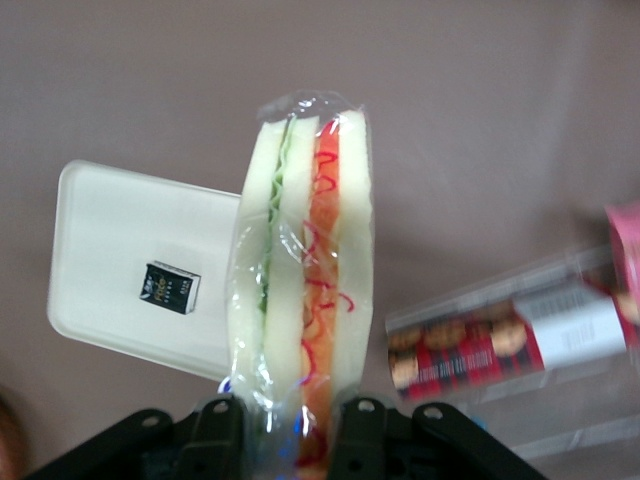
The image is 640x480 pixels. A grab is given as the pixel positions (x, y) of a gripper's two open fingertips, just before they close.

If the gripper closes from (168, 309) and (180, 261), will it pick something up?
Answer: Yes

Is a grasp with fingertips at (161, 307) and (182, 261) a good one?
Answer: Yes

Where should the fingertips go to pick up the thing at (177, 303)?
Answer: [[169, 311], [176, 256]]

